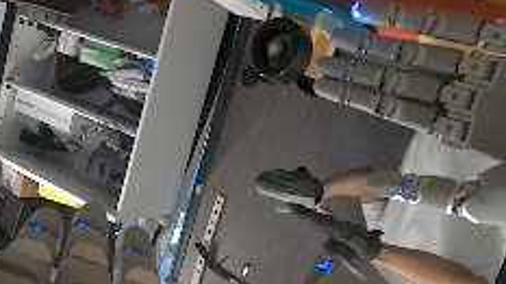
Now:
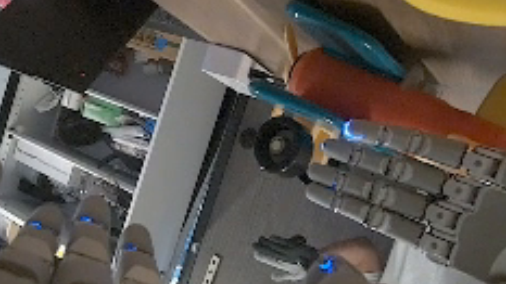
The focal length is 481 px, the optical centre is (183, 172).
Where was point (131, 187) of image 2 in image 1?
[132, 130]
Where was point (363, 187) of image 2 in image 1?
[374, 75]
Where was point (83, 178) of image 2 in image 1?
[84, 125]
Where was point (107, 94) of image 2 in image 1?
[104, 37]
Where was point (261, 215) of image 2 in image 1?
[263, 154]
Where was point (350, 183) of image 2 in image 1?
[360, 72]
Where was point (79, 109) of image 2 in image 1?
[76, 54]
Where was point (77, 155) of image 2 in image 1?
[76, 102]
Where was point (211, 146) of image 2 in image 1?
[211, 88]
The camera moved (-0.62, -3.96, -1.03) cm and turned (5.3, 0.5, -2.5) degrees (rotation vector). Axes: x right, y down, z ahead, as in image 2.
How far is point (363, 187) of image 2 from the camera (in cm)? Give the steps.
In image 1: (374, 75)
Lens distortion: small, but non-square pixels can throw off triangulation
Depth by eye ≈ 37.3 cm
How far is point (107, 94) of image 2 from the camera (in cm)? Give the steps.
In image 1: (104, 37)
Lens distortion: small, but non-square pixels can throw off triangulation
Depth by eye ≈ 210.3 cm
